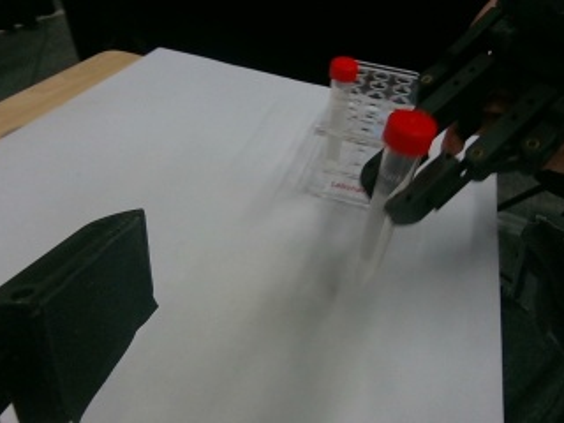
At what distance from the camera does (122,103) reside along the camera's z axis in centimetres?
47.3

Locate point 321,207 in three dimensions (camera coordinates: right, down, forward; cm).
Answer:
(3.8, -0.4, 36.1)

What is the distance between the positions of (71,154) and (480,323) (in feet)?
1.329

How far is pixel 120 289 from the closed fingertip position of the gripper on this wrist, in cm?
5.9

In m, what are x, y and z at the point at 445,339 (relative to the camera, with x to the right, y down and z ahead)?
(0.116, 0.091, 0.266)

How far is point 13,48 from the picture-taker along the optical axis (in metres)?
1.971

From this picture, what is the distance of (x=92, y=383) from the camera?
7.0 cm

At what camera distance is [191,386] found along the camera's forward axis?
0.779ft

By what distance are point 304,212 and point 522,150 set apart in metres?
0.210

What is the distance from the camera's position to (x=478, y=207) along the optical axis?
0.370 meters

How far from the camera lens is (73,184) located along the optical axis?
0.364 meters

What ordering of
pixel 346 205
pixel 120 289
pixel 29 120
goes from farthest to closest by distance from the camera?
pixel 29 120, pixel 346 205, pixel 120 289

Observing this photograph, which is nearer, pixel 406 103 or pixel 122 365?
pixel 122 365

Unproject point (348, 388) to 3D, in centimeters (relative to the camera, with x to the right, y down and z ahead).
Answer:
(4.2, 11.2, 24.0)

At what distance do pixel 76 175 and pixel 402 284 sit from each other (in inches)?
12.41

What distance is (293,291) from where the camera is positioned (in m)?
0.291

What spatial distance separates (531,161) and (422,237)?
0.182m

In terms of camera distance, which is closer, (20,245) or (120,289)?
(120,289)

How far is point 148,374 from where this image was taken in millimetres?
242

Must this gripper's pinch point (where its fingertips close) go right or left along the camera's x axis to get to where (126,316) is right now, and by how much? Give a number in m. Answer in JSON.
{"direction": "left", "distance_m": 0.046}

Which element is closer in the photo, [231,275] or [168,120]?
[231,275]

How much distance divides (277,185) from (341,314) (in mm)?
151

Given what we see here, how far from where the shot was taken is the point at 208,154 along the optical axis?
1.348 feet

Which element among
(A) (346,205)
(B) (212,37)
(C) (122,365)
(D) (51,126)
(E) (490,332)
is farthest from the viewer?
(B) (212,37)

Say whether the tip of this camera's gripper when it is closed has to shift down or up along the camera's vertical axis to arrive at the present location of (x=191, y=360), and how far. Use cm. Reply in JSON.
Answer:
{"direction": "down", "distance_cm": 8.9}

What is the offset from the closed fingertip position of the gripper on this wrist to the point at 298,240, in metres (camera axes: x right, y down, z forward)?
(0.001, 0.017, 0.216)

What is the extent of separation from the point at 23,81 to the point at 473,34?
202.9 cm
